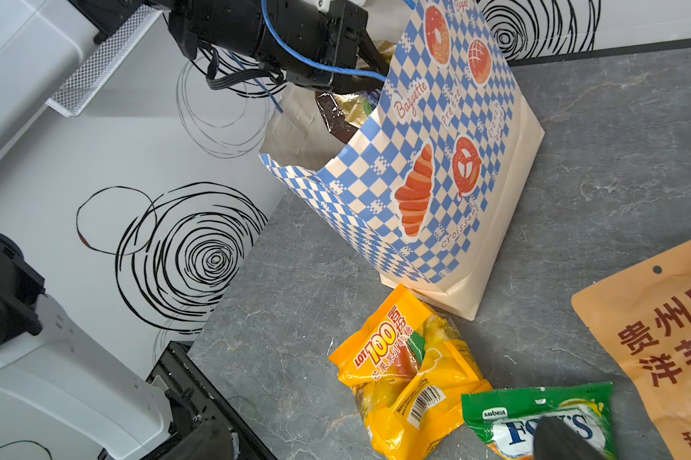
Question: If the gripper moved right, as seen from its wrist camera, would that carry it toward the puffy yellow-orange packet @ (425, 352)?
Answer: Yes

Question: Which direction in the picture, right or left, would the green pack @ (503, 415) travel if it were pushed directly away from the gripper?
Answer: Right

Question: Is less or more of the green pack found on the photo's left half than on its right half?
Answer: Less

